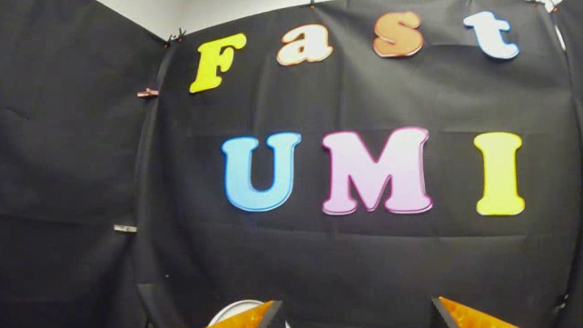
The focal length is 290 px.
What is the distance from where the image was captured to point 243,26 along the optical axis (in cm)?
131.8

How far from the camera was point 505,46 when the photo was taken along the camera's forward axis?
0.831 metres

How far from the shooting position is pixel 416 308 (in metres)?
0.830

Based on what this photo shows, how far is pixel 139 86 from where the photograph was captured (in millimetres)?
1308

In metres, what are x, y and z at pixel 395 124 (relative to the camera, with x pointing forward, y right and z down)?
(0.957, 0.353, -0.162)

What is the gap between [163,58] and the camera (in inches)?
57.66

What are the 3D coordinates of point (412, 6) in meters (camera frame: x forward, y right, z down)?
(1.027, 0.478, -0.808)

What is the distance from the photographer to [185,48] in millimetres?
1437

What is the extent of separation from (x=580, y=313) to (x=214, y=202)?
4.953 ft

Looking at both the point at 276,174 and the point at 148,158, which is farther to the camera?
the point at 148,158

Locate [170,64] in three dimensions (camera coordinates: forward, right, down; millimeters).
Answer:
(1458, -714, -626)

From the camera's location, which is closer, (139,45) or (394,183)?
(394,183)

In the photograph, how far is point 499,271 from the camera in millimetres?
729

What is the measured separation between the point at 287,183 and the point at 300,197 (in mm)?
79

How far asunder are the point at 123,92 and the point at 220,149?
0.629m

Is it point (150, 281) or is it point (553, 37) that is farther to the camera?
point (150, 281)

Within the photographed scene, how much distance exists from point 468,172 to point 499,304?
57.0cm

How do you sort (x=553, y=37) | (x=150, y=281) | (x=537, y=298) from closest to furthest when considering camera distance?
1. (x=537, y=298)
2. (x=553, y=37)
3. (x=150, y=281)

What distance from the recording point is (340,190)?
0.993 meters

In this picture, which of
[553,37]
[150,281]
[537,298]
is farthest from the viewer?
[150,281]

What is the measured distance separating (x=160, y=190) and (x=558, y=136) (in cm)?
167.9

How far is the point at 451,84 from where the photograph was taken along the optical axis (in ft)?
2.956

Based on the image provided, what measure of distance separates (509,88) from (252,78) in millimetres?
1035
